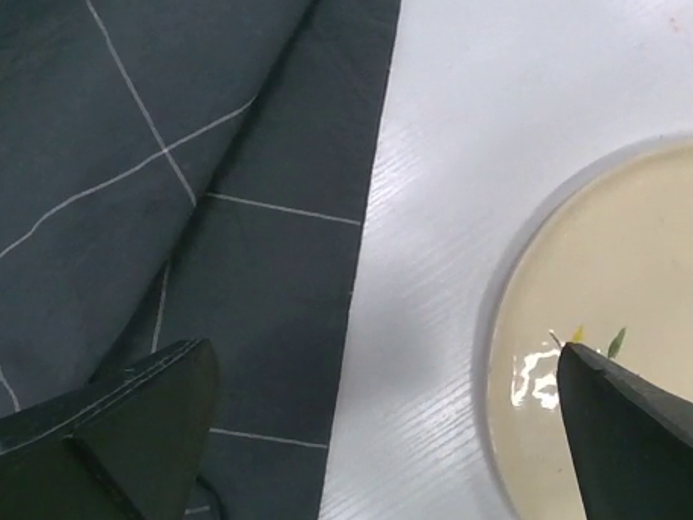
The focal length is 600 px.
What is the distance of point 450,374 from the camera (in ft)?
0.815

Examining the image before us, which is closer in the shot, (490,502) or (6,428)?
(6,428)

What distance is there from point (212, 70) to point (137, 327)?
106 mm

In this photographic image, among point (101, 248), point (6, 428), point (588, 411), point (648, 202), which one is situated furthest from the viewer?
point (648, 202)

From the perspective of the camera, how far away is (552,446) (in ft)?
0.794

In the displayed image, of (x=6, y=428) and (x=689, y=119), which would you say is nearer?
(x=6, y=428)

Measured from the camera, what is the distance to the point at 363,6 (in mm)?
252

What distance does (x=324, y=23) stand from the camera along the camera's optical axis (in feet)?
0.826

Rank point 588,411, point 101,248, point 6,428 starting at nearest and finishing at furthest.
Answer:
point 6,428
point 588,411
point 101,248

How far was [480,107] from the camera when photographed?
25.3 cm

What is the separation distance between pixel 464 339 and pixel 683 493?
17.4 centimetres

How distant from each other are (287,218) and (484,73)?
0.340 feet

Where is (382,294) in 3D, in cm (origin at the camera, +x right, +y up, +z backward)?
(1.5, -1.4, -24.9)

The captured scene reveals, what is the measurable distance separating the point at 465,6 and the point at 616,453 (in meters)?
0.209

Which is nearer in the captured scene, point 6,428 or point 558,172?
point 6,428

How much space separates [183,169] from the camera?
0.763 ft

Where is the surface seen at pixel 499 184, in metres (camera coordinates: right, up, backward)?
(0.066, 0.032, -0.252)

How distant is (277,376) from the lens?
24.6 cm

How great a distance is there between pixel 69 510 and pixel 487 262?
194 mm

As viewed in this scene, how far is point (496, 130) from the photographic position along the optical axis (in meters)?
0.253

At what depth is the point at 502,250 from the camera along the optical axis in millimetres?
250

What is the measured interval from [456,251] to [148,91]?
139 mm

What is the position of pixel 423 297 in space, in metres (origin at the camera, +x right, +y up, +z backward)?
(0.033, -0.016, -0.250)
